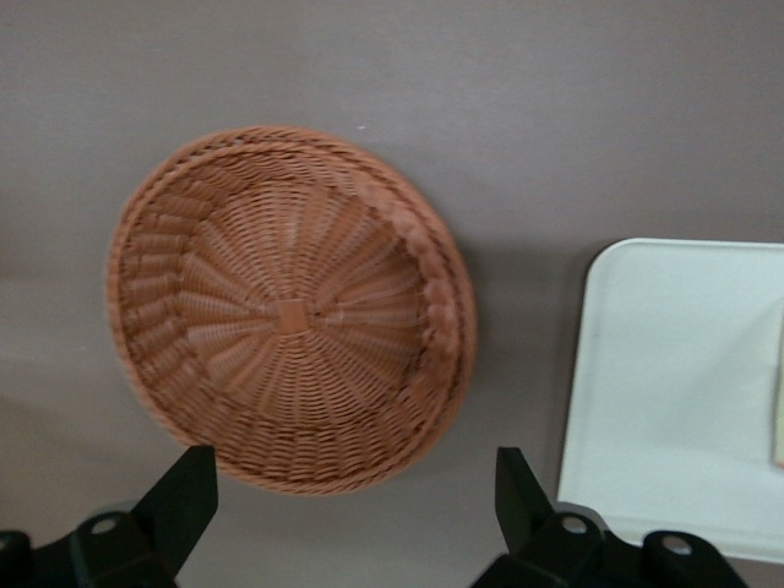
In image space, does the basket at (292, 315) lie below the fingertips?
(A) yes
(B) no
(B) no
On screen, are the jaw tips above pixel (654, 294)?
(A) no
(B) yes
(A) no
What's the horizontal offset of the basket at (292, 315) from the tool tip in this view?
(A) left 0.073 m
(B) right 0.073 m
(A) left 0.073 m
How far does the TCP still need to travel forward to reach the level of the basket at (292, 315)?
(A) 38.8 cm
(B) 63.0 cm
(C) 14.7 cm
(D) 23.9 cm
(D) 23.9 cm
